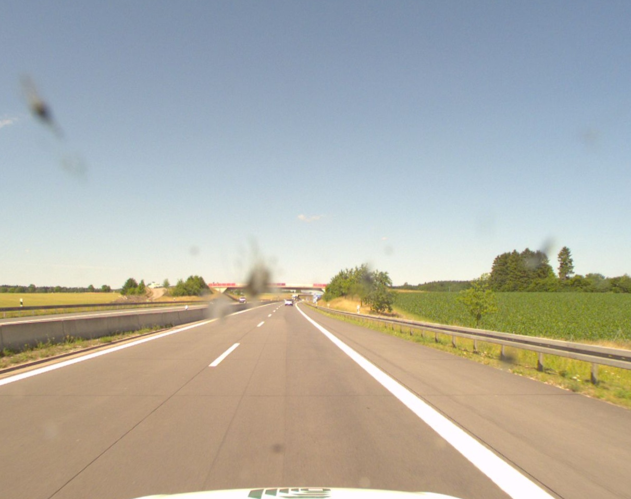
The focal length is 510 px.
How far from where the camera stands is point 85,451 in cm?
480

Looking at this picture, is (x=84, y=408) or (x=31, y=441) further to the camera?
(x=84, y=408)

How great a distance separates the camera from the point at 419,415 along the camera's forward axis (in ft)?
21.3

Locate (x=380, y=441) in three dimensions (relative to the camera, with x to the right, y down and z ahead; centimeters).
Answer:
(67, 202, 526)

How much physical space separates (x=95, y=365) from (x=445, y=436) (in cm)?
875

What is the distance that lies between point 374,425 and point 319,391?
215 centimetres

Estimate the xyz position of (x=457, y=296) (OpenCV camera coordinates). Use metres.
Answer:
(10.74, 3.72, 39.36)

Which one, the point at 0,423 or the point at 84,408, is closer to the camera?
the point at 0,423

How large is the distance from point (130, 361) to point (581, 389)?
9.75 m

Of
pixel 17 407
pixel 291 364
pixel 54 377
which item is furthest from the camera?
pixel 291 364

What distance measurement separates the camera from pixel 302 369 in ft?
35.3

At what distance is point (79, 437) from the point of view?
5.33 meters

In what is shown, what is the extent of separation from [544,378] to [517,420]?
13.3ft

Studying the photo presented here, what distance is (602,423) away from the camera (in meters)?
6.16

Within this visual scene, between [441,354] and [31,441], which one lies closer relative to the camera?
[31,441]

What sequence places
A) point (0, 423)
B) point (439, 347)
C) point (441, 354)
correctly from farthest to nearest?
point (439, 347)
point (441, 354)
point (0, 423)

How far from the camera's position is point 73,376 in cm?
953

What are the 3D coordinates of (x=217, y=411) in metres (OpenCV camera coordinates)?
(-1.36, 2.19, 6.64)

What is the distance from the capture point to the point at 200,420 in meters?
6.09

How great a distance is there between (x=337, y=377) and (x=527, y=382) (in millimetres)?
3432

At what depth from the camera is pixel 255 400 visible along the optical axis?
750 centimetres

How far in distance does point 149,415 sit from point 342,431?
2619 mm

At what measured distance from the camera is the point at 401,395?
8.12m
